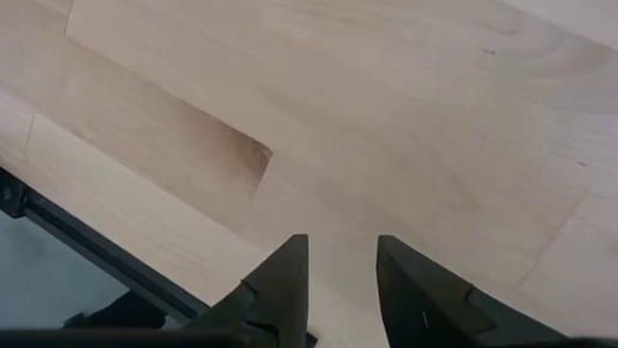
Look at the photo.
The camera sees point 602,203 at a depth of 15 cm.
Looking through the camera, point 391,0 is about 16 cm away.
The camera sees point 318,119 at a depth of 18 cm.
Looking through the camera, point 418,121 is about 16 cm away.
